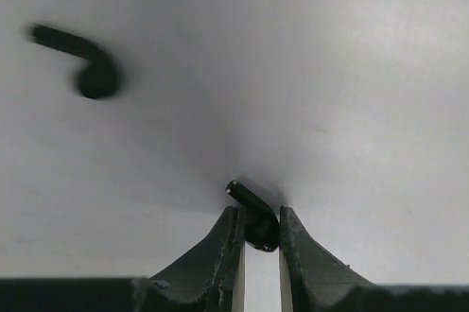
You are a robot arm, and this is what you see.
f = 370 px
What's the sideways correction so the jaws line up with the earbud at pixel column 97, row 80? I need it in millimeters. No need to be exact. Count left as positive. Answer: 54
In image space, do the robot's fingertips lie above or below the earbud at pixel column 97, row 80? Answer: below
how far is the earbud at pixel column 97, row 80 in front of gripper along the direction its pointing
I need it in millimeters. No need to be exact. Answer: 16
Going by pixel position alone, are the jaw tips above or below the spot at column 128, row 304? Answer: above
